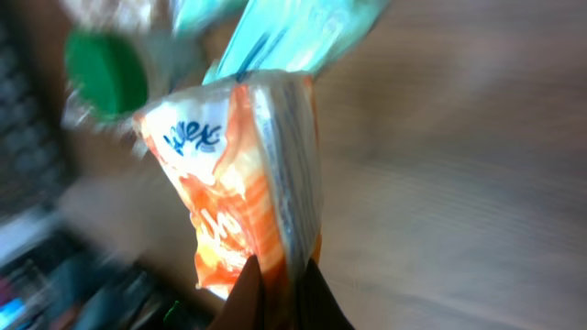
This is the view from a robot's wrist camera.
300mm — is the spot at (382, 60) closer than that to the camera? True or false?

true

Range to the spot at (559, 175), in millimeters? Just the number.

144

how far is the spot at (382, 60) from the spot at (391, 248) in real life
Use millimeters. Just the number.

131

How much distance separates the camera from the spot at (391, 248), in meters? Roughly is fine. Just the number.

0.22

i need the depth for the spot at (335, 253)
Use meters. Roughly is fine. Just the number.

0.25

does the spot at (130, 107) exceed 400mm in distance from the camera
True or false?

false

